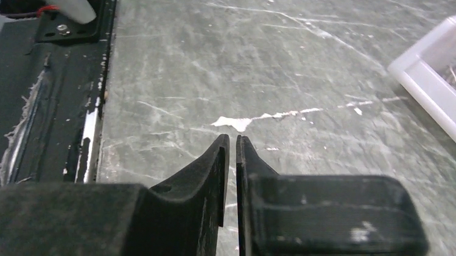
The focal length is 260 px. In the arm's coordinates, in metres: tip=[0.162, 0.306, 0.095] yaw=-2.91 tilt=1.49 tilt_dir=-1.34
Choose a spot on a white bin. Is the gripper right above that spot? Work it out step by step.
White bin: at (445, 51)
Where the gripper would land: (231, 193)
Offset right in the image ≈ 0.217 m
Offset up in the image ≈ 0.134 m
Image right, in the arm's axes = (cos(yaw), sin(yaw)) = (cos(-2.91), sin(-2.91)) = (-0.973, -0.230)
Image up, in the arm's axes = (-sin(yaw), cos(yaw)) = (0.230, -0.973)
Move = offset right × image right + offset up × image up = 0.217 × (-0.973, -0.230) + 0.134 × (0.230, -0.973) = (-0.180, -0.180) m
Target = tip + move = (0.162, 0.306) + (-0.180, -0.180) = (-0.018, 0.126) m
Length of the move = √((-0.180)² + (-0.180)²) = 0.255 m
Lined up (within 0.02 m)? 0.255 ≥ 0.02, so no
